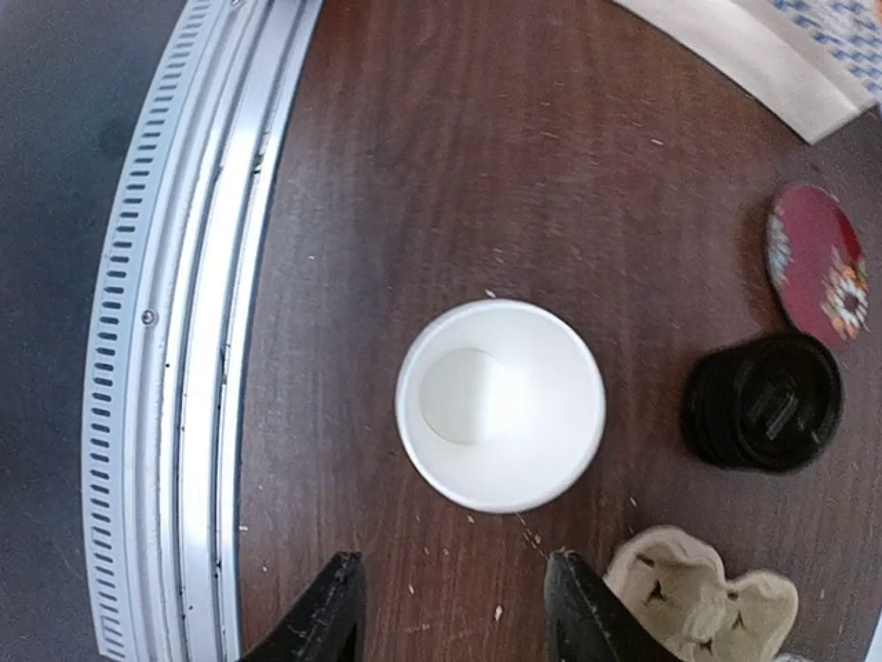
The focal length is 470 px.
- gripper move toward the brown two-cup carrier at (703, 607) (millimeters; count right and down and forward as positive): (181, 201, 95)
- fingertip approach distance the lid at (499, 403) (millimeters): 189
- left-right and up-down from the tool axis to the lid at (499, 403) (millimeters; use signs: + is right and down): (31, 76)
